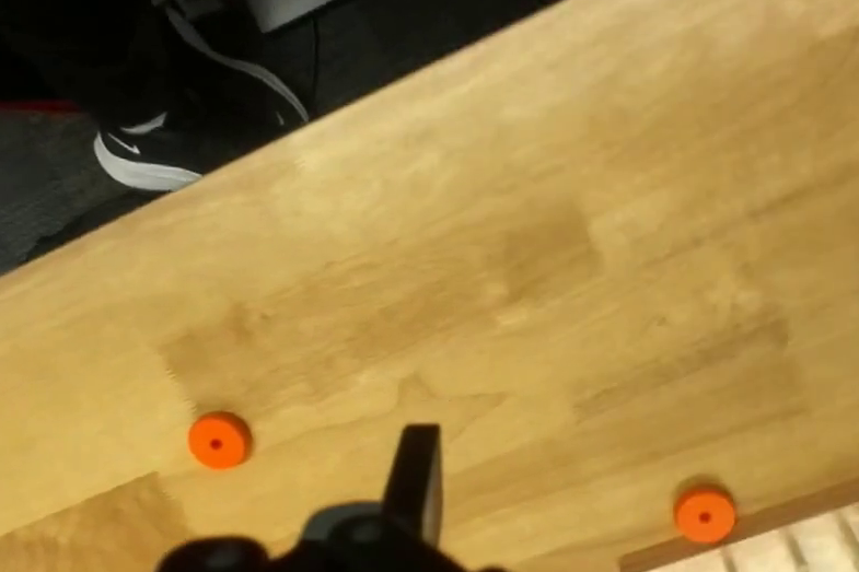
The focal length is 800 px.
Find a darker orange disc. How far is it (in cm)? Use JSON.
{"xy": [221, 438], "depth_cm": 49.8}
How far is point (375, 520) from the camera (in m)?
0.117
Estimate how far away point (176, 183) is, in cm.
104.9
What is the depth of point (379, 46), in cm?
110.8
